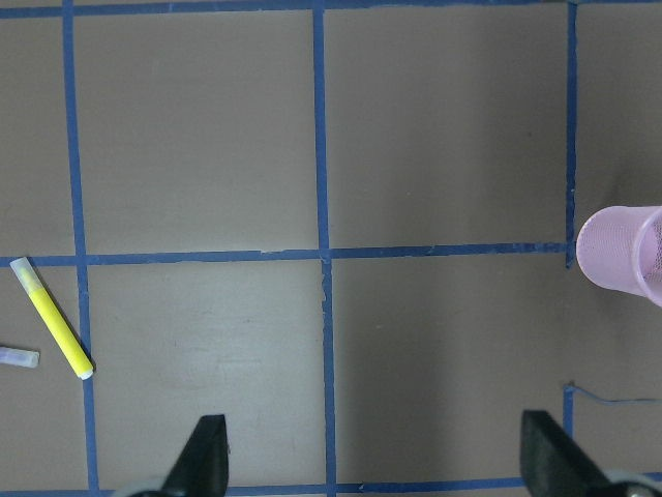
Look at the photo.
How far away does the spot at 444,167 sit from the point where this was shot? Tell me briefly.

About 18.4 inches from the camera.

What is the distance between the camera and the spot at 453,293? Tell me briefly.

18.7 inches, roughly.

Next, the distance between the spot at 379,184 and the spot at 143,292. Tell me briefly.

Roughly 10.1 inches.

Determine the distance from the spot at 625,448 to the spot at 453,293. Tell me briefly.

My estimate is 9.5 inches.

